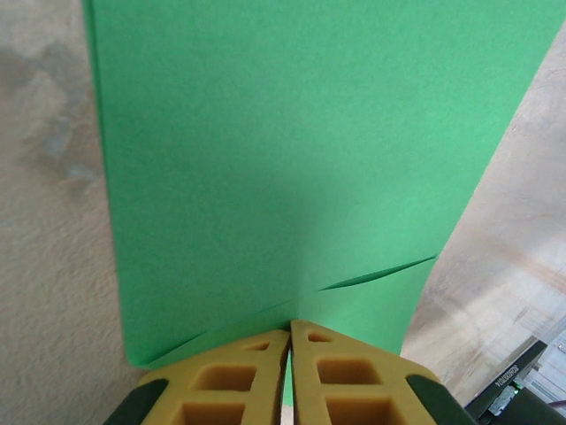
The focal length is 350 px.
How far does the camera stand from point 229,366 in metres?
0.07

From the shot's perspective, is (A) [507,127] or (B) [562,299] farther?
(B) [562,299]

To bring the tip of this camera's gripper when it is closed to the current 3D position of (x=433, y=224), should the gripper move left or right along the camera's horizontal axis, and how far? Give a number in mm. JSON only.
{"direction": "right", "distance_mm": 48}

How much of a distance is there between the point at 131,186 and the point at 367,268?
0.07 metres

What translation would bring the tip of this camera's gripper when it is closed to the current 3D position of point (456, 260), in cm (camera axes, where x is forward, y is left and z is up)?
(4.3, -7.0, 1.4)

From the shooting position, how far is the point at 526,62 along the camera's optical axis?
0.309 ft

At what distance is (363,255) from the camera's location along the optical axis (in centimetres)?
9.3

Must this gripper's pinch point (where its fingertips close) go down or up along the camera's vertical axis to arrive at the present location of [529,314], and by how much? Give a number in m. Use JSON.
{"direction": "down", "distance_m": 0.057}

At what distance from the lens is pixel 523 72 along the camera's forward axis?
3.78 inches

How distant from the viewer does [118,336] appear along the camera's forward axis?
0.06 meters

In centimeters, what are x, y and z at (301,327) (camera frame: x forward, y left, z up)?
(8.5, -0.5, -2.9)

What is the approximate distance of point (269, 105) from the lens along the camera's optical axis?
0.184ft

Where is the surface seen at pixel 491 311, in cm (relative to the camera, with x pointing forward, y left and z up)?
(21.3, -13.2, -6.3)

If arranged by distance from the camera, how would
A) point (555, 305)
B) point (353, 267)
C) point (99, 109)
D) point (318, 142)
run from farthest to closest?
point (555, 305) → point (353, 267) → point (318, 142) → point (99, 109)

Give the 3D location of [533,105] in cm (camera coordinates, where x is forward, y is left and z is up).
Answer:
(11.0, -8.2, 3.4)

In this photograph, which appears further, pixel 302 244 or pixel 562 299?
pixel 562 299

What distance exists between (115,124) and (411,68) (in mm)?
58

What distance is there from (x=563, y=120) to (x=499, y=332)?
0.19 meters

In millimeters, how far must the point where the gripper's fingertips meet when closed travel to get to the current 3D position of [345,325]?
23

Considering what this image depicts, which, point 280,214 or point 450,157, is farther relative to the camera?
point 450,157

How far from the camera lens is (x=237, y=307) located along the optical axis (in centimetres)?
7.4

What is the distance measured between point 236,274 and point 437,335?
14.2cm

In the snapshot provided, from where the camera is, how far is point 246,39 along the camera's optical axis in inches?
1.91

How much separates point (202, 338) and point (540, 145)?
0.457 ft

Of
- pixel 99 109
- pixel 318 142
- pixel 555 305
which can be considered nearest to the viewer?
pixel 99 109

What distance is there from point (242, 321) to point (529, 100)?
0.359ft

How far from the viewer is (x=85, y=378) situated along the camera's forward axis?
6.1cm
